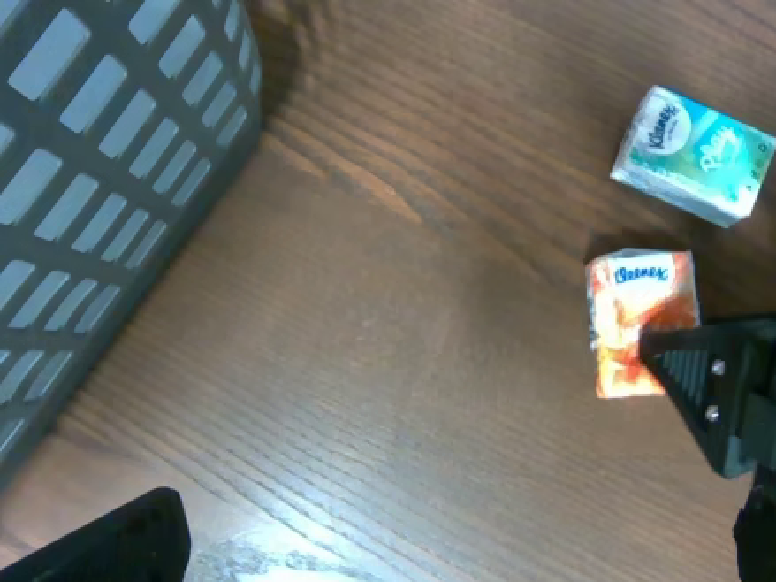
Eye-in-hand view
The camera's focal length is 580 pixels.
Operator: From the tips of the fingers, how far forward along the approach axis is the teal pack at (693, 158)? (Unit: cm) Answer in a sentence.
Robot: The remaining forward travel before the fingers are even with the teal pack at (693, 158) is 24.2 cm.
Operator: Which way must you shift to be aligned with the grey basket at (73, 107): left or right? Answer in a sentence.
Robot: Aligning the TCP with the grey basket at (73, 107) requires a shift to the left.
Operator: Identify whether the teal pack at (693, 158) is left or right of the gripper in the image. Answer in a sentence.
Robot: The side of the gripper that the teal pack at (693, 158) is on is the right.
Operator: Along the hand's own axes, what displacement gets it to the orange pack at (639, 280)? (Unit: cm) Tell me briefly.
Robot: You'd move 9.5 cm right, 4.1 cm down and 20.6 cm forward.
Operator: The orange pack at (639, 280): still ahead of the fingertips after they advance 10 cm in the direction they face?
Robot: yep
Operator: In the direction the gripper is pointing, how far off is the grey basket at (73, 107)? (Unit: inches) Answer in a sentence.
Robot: Moving straight along its axis, the tool tip reaches the level of the grey basket at (73, 107) after 4.6 in.
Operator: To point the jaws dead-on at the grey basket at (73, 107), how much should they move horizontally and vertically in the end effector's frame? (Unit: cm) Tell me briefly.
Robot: Move the gripper 11.9 cm left and 5.4 cm up.
